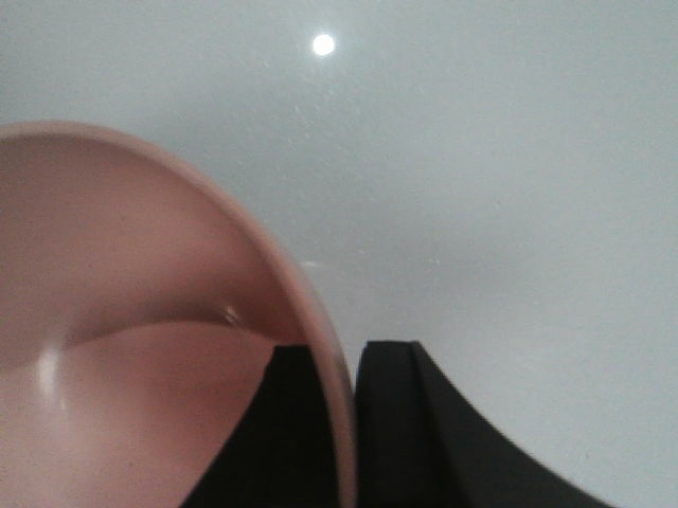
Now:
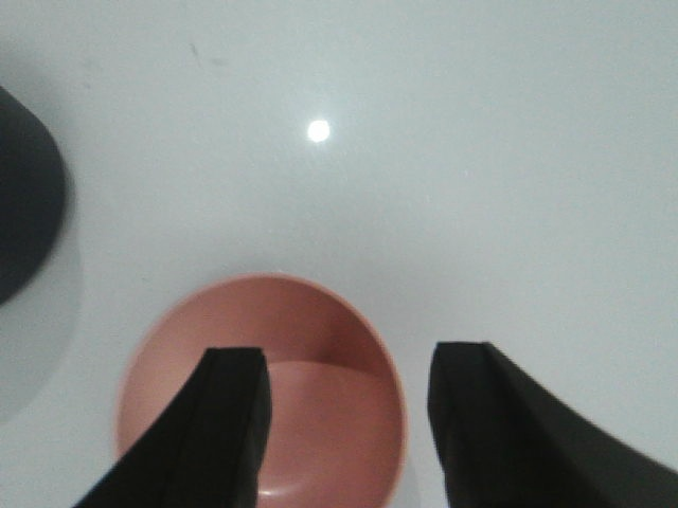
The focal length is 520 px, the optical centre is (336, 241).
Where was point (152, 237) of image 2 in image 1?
hidden
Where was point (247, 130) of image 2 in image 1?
[206, 48]
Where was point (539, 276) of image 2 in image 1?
[585, 198]
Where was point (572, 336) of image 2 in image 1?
[630, 269]
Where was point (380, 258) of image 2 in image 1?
[382, 194]
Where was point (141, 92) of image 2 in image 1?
[76, 15]
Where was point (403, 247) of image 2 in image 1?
[409, 176]
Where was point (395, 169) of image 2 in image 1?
[393, 79]
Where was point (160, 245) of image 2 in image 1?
hidden
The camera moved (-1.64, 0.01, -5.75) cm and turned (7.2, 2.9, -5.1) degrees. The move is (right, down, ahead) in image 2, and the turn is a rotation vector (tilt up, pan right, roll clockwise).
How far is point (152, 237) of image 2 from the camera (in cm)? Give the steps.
Match in image 1: hidden, so can't triangulate
Estimated depth ≈ 32.0 cm
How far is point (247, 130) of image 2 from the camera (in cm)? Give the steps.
Match in image 1: (206, 48)
Lens distortion: small
With the camera's turn undone = (206, 48) rotated by (-7.2, -2.9, 5.1) degrees = (198, 106)
Disparity in x = 198 − 247 = -49 px
Pixels from centre = 198 − 336 = -138 px
Depth = (focal length × move right − pixels from centre × move ahead) / disparity = (520 × (-1.64) − (-138) × (-5.75)) / (-49) = (-852.8 − 793.5) / (-49) = -1646.3 / (-49) = 33.6 cm
